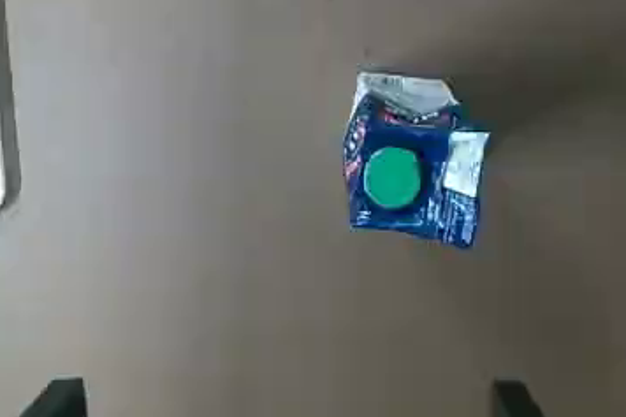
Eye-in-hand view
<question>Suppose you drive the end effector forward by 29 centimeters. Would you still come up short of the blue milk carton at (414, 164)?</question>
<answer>No.</answer>
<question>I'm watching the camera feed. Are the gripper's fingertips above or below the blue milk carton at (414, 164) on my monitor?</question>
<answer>Below.</answer>
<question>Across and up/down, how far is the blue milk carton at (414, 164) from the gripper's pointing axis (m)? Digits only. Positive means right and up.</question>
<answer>[0.054, 0.021]</answer>
